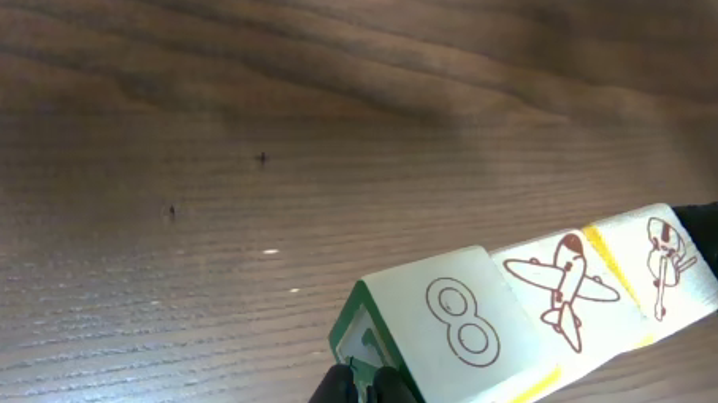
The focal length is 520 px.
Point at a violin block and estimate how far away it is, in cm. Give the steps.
Pixel: (641, 240)
Edge pixels: (627, 212), (687, 326)
Apparent size = √((687 - 627)² + (326 - 212)²) = 129 px
Actual size ≈ 3.0 cm
Distance from the camera = focal length · actual size / apparent size = 520 · 3.0 / 129 = 12.1 cm
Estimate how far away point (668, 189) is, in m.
0.300
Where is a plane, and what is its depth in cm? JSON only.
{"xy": [560, 278], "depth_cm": 11.2}
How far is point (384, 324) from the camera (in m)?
0.091
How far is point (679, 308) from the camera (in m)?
0.121
